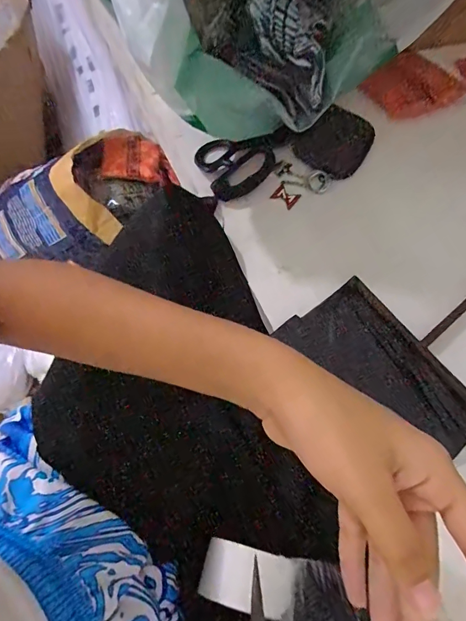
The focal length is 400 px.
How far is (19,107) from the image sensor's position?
1.074 m

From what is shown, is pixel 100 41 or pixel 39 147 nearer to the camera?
pixel 100 41

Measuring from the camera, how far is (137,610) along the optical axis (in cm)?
31.0

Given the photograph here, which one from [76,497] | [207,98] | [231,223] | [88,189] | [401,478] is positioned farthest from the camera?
[88,189]

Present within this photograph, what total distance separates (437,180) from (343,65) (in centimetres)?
18.4

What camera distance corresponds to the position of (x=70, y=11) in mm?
1127

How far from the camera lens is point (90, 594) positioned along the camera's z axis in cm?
30.0

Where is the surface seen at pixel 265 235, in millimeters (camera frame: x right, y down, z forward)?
(39, -90, 480)

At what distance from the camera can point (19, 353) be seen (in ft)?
3.805

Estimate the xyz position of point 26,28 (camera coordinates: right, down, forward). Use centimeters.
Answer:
(-49.2, -67.3, 96.0)

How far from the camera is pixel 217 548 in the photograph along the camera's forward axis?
1.228ft

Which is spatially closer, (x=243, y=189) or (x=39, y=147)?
(x=243, y=189)

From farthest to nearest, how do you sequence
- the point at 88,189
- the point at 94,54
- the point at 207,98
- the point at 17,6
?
the point at 94,54 > the point at 17,6 > the point at 88,189 > the point at 207,98

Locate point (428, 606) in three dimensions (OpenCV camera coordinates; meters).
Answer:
(0.081, 0.122, 0.165)

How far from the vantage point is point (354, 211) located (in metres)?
0.494

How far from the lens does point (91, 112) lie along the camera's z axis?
112.6 cm

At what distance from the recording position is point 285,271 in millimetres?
459

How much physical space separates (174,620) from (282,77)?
21.94 inches

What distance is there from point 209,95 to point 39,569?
1.508 feet

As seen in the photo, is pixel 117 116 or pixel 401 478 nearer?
pixel 401 478

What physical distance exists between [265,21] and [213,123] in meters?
0.122

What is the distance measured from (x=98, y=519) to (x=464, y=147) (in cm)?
60.9

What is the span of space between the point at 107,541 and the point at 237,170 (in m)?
0.413
